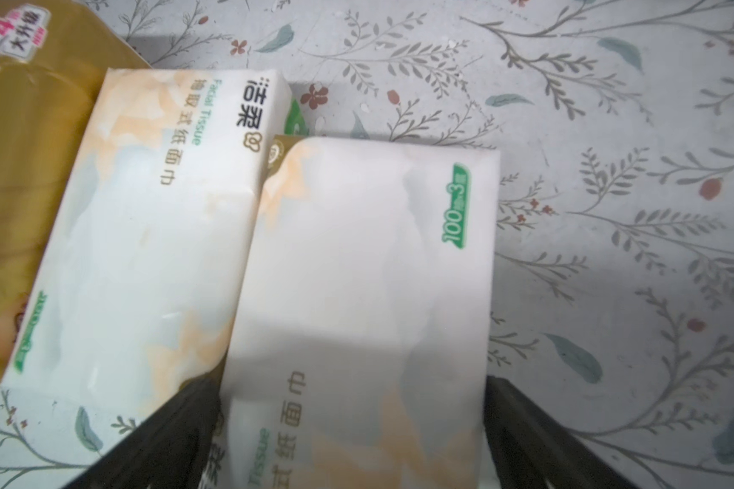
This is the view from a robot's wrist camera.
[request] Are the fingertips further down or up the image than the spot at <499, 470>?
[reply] Up.
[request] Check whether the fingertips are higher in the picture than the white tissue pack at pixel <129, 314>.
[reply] No.
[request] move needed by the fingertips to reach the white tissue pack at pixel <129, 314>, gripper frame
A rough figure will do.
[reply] 8 cm to the left, 2 cm up and 2 cm forward.
